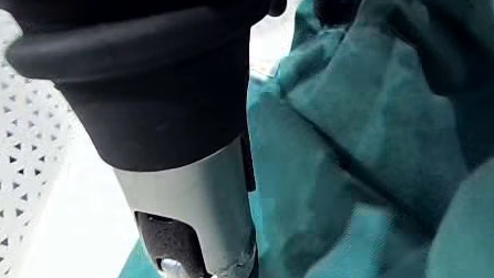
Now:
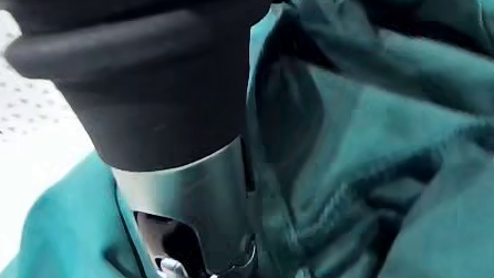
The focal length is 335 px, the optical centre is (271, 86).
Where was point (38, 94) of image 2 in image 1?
hidden
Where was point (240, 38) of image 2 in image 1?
on the gripper
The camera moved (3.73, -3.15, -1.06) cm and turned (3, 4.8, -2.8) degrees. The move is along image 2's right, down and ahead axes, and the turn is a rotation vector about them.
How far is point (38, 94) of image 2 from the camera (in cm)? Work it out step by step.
Match in image 1: hidden, so can't triangulate
Depth by eye ≈ 21.3 cm
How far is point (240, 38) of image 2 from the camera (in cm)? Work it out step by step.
Match in image 1: it moves with the camera, so can't triangulate
Depth by eye ≈ 6.1 cm
